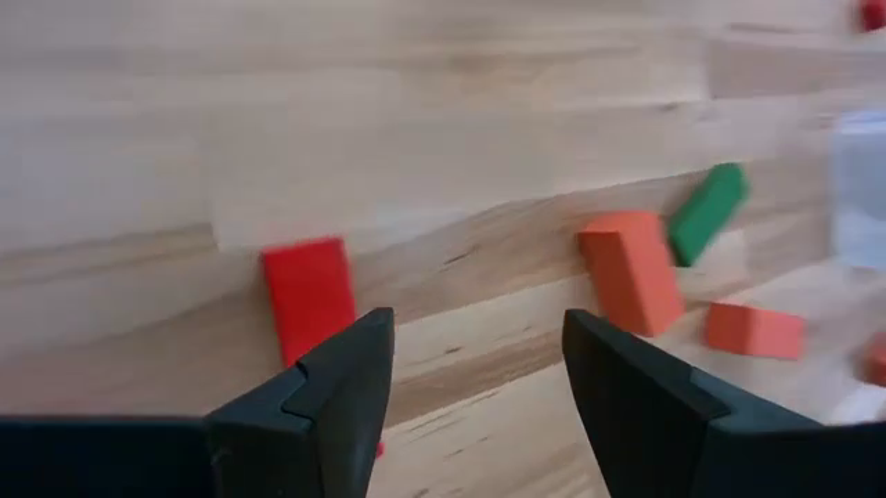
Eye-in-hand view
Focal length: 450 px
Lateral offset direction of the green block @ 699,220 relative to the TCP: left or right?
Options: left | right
right
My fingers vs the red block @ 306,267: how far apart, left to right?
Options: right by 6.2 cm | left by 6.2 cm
left by 6.2 cm
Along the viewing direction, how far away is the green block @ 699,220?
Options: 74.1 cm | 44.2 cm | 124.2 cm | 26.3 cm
26.3 cm
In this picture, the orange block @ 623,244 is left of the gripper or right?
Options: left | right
right
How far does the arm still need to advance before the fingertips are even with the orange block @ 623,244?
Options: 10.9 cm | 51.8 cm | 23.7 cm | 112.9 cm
10.9 cm
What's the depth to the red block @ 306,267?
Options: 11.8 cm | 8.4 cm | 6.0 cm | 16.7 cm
16.7 cm
